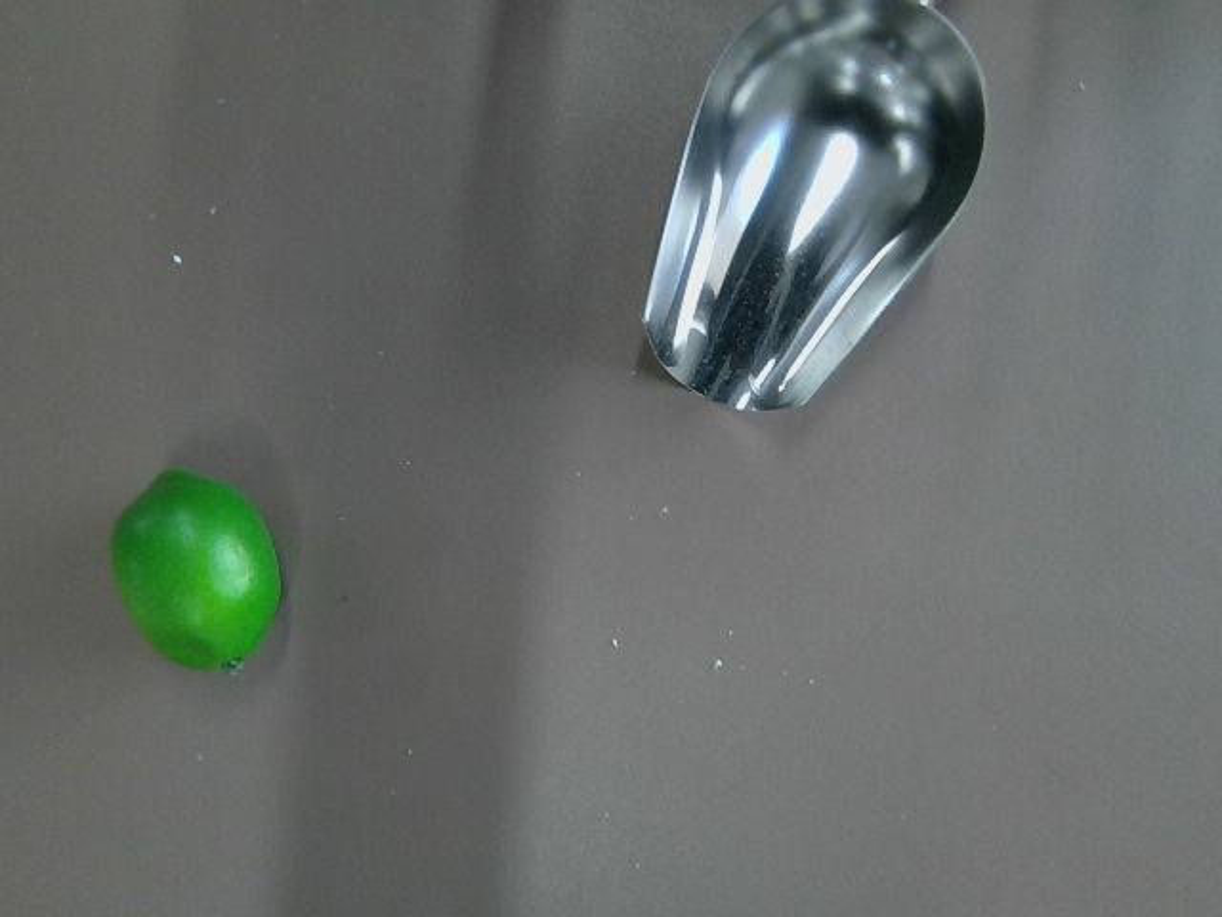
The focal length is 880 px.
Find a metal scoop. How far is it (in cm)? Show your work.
Pixel: (812, 211)
Edge pixels: (681, 156), (938, 242)
Apparent size = sqrt((938 - 681)^2 + (242 - 156)^2) = 271 px
Physical size ≈ 9.4 cm
Depth = focal length * physical size / apparent size = 880 * 9.4 / 271 = 30.5 cm
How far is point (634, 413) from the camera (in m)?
0.340
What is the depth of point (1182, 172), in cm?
33.3
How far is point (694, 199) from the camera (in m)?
0.311
